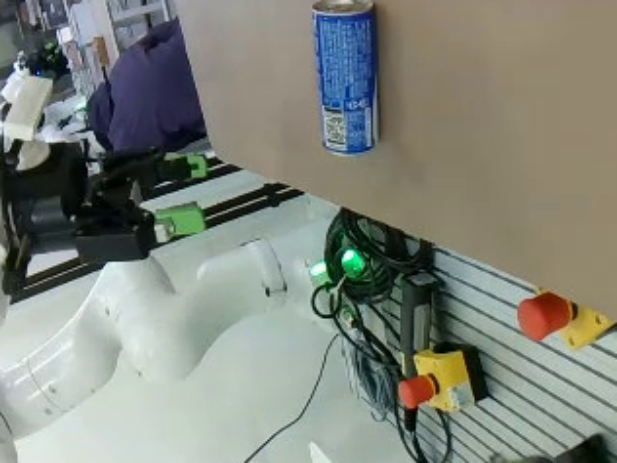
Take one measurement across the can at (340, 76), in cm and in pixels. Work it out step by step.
True span ≈ 4.9 cm
Opposite edges: (319, 78), (376, 74)
Apparent span = √((376 - 319)² + (78 - 74)²) = 57 px
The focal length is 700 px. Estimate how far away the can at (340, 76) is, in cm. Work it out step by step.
Depth = focal length · true span / apparent span = 700 · 4.9 / 57 = 60.2 cm
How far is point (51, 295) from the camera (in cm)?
165.9
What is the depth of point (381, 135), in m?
0.636
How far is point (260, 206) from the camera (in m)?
1.805
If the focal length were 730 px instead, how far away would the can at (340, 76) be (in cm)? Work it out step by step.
Depth = focal length · true span / apparent span = 730 · 4.9 / 57 = 62.8 cm
